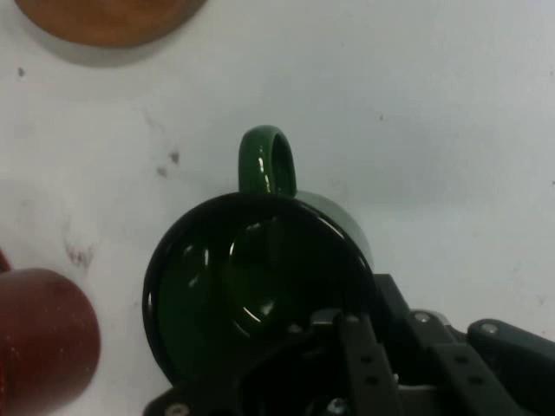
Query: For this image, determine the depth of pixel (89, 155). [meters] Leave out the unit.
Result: 0.333
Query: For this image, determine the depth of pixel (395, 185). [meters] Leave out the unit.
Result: 0.285
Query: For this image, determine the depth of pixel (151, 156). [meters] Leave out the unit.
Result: 0.322
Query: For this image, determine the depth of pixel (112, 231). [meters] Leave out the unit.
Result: 0.328
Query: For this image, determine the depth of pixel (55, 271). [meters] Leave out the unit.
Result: 0.337
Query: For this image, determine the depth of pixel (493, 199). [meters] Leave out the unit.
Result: 0.272
